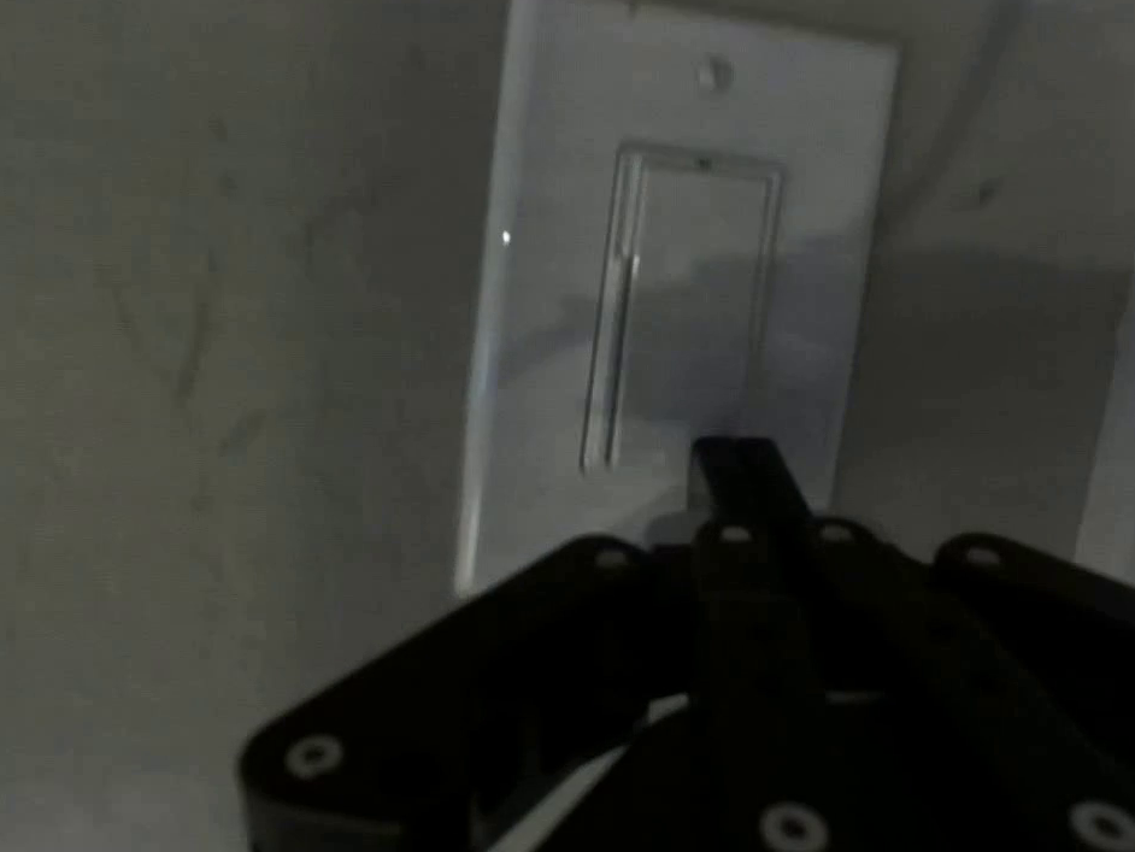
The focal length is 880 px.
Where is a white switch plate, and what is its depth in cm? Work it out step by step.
Position in the image: (689, 133)
Opposite edges: (482, 285), (854, 338)
Size in the image = sqrt((854 - 482)^2 + (338 - 285)^2) = 376 px
Real size: about 8.0 cm
Depth = focal length * real size / size in the image = 880 * 8.0 / 376 = 18.7 cm
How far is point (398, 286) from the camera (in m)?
0.173
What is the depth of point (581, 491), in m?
0.183
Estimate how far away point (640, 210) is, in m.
0.176
